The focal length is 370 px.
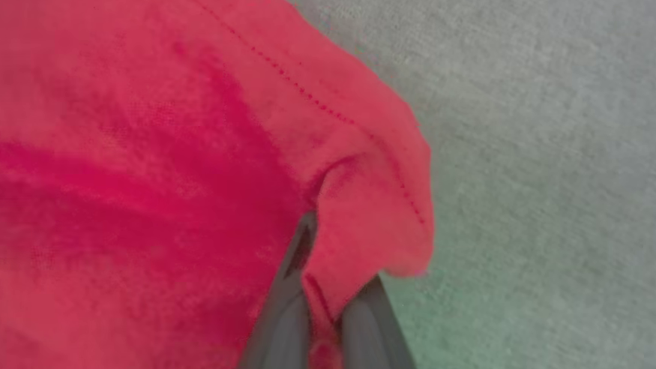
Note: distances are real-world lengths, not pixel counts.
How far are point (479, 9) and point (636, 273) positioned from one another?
126 mm

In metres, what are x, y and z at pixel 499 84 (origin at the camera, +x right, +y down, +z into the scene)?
(0.070, -0.041, 0.149)

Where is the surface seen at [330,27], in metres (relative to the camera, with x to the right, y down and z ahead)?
(0.001, -0.063, 0.144)

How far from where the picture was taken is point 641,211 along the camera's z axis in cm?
15.4

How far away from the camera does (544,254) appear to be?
14.9cm

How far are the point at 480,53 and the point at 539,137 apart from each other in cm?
4.1

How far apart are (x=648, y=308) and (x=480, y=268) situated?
7.5cm

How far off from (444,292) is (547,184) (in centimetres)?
5.9

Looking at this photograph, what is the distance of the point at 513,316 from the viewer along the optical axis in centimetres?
14.9

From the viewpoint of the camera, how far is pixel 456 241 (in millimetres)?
146

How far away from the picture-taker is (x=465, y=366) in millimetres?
148

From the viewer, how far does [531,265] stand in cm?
14.9

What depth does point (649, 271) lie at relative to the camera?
0.154m

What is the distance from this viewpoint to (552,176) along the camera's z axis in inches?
5.91

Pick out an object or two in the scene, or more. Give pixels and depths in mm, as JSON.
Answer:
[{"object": "cushion", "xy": [588, 149], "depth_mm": 152}]
